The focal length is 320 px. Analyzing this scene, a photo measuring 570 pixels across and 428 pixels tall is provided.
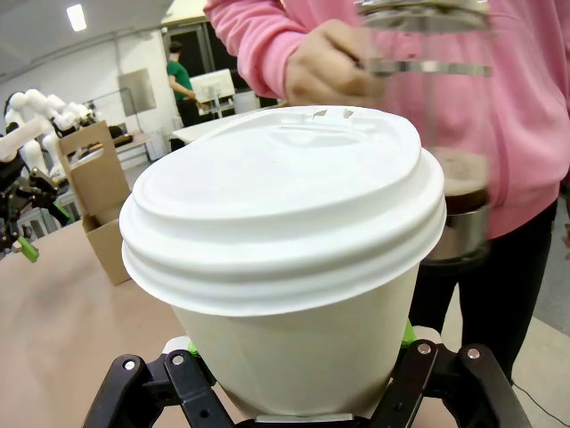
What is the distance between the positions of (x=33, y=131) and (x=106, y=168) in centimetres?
14.6

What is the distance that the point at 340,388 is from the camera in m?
0.081

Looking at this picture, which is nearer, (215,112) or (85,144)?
(85,144)

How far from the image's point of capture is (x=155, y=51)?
5115mm

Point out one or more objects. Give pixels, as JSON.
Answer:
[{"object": "little brown drink", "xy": [463, 185]}]

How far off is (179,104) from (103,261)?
13.298 feet

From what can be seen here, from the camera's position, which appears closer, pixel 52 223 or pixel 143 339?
pixel 143 339

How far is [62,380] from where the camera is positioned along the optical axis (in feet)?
0.874

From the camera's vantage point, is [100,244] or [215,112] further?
[215,112]

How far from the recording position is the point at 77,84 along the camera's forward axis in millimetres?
4607

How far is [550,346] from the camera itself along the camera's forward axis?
0.969 metres

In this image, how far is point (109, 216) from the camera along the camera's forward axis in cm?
48.0

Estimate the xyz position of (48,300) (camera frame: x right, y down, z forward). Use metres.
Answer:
(-0.384, 0.127, 0.415)

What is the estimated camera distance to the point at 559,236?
1.571 m

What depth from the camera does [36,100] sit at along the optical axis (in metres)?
1.524

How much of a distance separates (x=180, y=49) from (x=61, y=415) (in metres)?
4.501

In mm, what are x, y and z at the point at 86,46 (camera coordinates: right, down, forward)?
(-3582, -3147, 4450)

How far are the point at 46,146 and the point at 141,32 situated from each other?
13.183ft
